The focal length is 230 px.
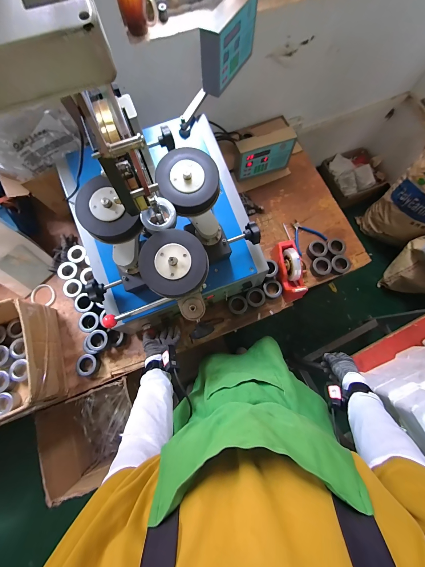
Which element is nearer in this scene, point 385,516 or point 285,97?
point 385,516

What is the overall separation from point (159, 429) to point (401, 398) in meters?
0.530

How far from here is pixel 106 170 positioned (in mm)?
339

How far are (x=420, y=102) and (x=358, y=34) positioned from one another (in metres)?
0.647

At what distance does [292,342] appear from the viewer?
1438mm

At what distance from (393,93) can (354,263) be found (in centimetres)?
102.9

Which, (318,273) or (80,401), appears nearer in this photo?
(318,273)

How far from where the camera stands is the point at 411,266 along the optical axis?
1.318 meters

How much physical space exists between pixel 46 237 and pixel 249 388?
0.962m

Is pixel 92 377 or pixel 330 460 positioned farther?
pixel 92 377

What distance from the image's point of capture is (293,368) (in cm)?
133.3

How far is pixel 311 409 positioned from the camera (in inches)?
17.97

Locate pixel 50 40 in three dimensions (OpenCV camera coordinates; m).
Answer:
(-0.088, -0.133, 0.126)

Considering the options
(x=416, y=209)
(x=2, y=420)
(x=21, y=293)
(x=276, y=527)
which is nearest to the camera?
(x=276, y=527)

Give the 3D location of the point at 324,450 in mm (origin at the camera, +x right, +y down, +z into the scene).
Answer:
(127, 188, 260)

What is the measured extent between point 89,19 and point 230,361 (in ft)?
2.655

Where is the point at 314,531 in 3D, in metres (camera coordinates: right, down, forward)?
(0.081, 0.195, 0.182)

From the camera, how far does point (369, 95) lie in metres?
1.120

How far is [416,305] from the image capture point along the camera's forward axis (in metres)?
1.312

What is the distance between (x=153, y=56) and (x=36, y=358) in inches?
37.89

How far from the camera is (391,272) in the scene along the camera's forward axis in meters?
1.410

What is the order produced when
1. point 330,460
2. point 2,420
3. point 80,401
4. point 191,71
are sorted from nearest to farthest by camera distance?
1. point 330,460
2. point 2,420
3. point 191,71
4. point 80,401

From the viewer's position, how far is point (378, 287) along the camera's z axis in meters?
1.492
